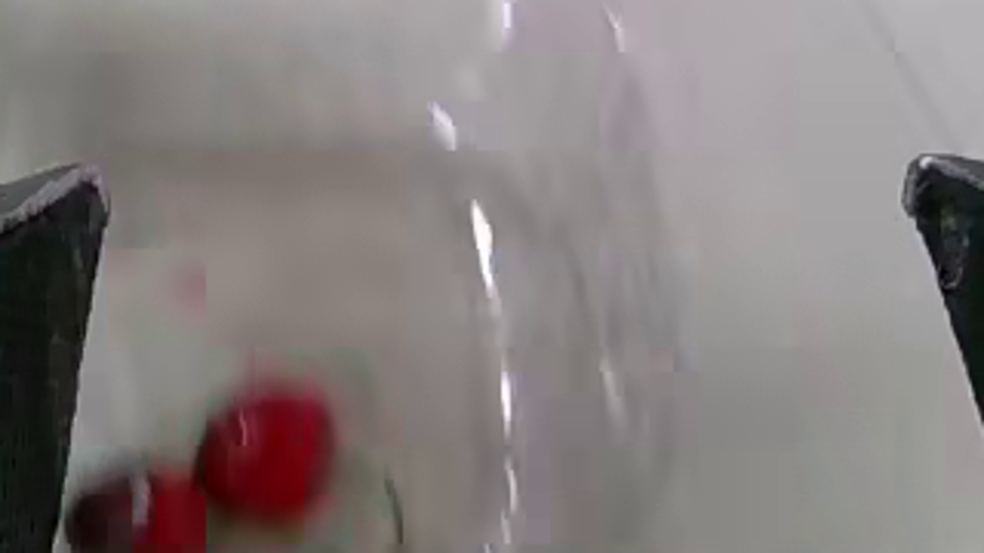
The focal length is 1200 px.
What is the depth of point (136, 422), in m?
0.28
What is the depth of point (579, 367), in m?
0.30
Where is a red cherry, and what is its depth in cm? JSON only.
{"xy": [269, 440], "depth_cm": 26.2}
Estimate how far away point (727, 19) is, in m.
0.38
